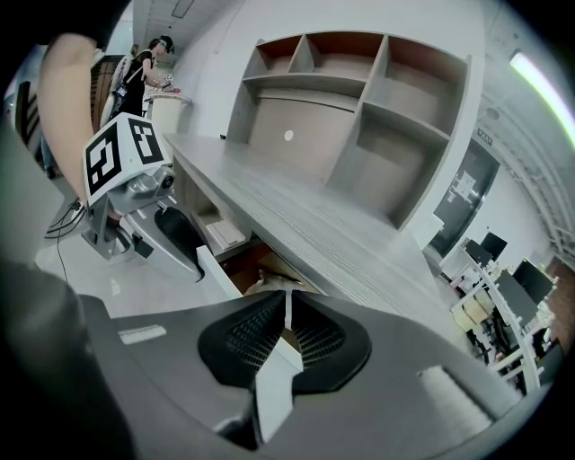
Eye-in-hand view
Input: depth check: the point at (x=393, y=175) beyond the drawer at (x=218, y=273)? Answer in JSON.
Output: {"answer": true}
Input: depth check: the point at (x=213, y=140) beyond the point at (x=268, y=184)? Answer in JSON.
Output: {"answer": true}
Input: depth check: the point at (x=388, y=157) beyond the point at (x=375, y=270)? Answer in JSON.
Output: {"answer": true}
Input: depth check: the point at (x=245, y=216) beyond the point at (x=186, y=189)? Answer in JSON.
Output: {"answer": false}
